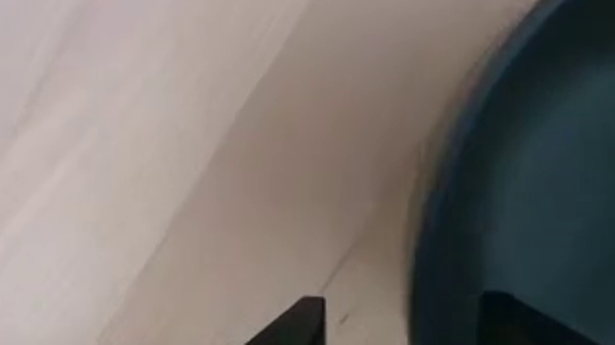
<question>How far away from the viewer does pixel (167, 260) sit? Round it. Write numbers in words.</question>
<answer>Eighteen centimetres.</answer>
<question>How far away from the viewer does pixel (103, 247) sit? Round it. Write numbers in words.</question>
<answer>Seventeen centimetres.</answer>
<question>How far away from the viewer does pixel (193, 287) sit? Round it. Write numbers in words.</question>
<answer>Eighteen centimetres.</answer>
<question>How far away from the viewer does pixel (57, 163) sit? Round it. Write numbers in words.</question>
<answer>Seventeen centimetres.</answer>
<question>How far away from the viewer does pixel (400, 326) sit? Round it. Write numbers in words.</question>
<answer>Nineteen centimetres.</answer>
<question>How far away from the viewer does pixel (594, 171) sit? Round it. Write numbers in words.</question>
<answer>Sixteen centimetres.</answer>
<question>Depth estimate for pixel (0, 249), please. Round it. Write numbers in words.</question>
<answer>Seventeen centimetres.</answer>
